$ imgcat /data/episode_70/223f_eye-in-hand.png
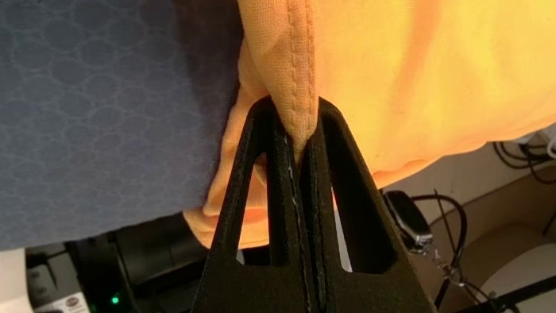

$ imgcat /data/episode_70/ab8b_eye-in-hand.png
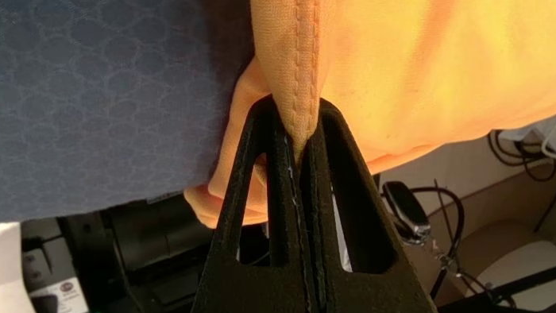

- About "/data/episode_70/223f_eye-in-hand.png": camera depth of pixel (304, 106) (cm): 10.9
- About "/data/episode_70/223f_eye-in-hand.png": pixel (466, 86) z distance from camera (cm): 17.7
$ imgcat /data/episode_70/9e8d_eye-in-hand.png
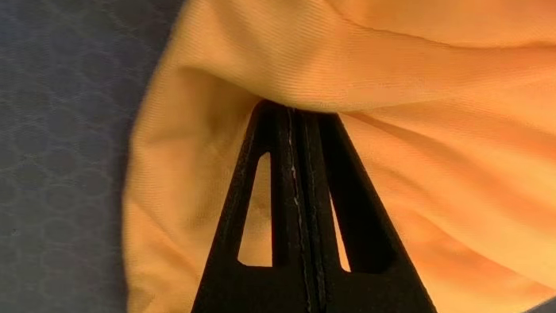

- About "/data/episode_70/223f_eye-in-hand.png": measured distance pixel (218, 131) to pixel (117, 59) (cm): 3.9
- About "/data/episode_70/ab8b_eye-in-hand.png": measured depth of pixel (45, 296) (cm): 56.9
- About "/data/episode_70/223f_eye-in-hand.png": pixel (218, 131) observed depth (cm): 14.0
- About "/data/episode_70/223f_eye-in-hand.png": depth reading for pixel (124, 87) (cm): 11.4
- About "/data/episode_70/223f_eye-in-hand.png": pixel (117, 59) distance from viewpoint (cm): 10.9
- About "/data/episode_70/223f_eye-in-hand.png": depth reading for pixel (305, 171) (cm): 10.6
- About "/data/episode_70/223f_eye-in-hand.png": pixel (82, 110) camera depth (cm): 11.4
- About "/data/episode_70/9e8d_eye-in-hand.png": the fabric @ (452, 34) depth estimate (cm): 11.3
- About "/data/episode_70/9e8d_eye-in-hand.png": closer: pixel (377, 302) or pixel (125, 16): pixel (377, 302)
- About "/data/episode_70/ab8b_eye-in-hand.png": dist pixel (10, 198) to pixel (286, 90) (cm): 8.2
